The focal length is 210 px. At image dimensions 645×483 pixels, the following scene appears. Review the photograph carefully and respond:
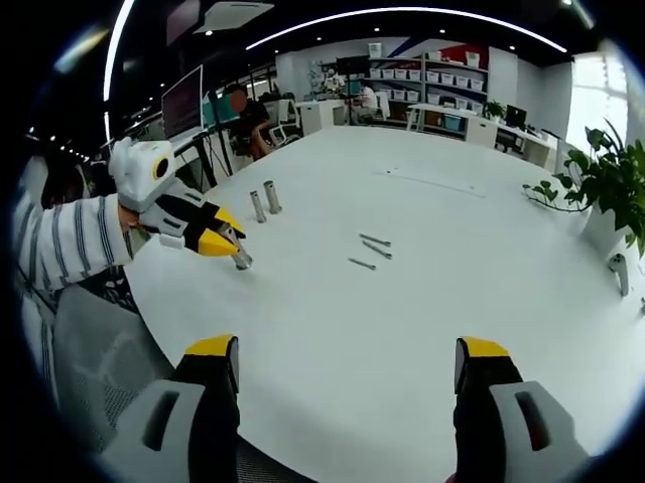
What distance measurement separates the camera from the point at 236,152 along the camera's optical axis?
2.082 meters

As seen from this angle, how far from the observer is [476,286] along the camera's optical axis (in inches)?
9.62

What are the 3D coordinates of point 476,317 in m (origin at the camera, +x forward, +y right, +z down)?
(0.211, 0.173, 0.089)

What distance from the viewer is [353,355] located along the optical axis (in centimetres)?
20.0

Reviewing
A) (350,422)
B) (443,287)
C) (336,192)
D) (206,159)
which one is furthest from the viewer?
(206,159)

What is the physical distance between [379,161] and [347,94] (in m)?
3.625

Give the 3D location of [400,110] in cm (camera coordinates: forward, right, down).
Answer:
(429.0, 158.5, -332.2)

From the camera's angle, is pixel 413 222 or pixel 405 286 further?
pixel 413 222

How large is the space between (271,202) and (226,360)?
360mm

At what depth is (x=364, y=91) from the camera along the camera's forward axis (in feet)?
10.803

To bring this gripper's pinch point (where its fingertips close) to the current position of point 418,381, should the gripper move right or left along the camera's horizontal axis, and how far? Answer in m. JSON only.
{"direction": "right", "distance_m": 0.079}

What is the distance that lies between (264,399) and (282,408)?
0.021 metres

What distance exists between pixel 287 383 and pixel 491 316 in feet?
0.827

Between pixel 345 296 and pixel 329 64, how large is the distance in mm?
6300

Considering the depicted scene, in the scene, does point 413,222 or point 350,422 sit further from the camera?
point 413,222

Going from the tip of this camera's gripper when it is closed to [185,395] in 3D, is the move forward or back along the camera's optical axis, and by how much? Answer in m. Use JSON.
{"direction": "back", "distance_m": 0.078}

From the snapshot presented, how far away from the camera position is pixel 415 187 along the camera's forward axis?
454 millimetres

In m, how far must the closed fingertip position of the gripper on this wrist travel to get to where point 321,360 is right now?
0.096

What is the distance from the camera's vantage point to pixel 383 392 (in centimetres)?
16.7

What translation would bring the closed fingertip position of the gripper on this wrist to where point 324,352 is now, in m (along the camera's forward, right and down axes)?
(0.080, -0.017, 0.052)

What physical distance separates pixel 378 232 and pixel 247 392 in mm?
295

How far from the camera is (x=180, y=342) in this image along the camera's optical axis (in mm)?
210

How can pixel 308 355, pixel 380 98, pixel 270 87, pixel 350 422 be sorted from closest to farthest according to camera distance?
1. pixel 350 422
2. pixel 308 355
3. pixel 380 98
4. pixel 270 87

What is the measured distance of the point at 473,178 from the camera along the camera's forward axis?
19.28 inches

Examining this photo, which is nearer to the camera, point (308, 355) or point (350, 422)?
point (350, 422)

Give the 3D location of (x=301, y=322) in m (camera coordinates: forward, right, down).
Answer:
(0.235, -0.040, 0.090)

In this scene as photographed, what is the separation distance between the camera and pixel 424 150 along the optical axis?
2.182 ft
